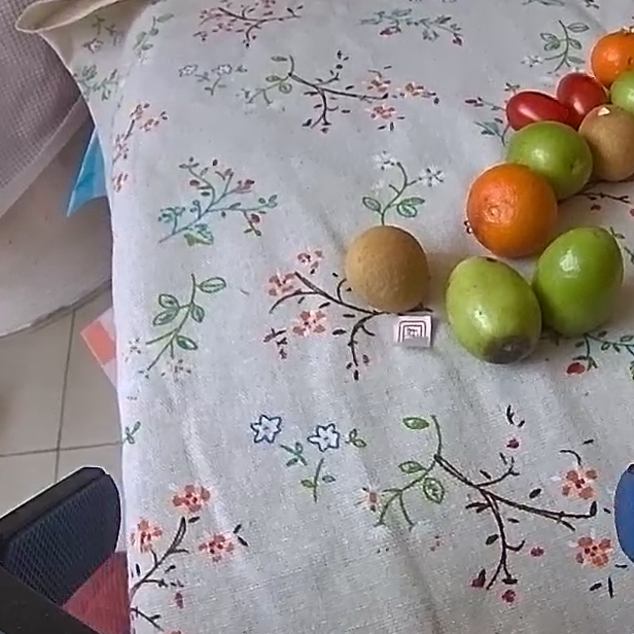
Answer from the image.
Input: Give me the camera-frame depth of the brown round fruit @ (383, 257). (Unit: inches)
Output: That's 9.6 in.
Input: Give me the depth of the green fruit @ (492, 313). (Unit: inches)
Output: That's 9.0 in.
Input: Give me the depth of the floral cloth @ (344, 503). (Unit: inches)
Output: That's 8.5 in.
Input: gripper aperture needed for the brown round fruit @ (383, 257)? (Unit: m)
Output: It's about 0.027 m across.
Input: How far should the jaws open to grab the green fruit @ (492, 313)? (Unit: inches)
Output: Approximately 1.1 in.
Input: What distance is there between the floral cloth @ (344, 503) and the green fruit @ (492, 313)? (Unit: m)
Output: That's roughly 0.071 m.
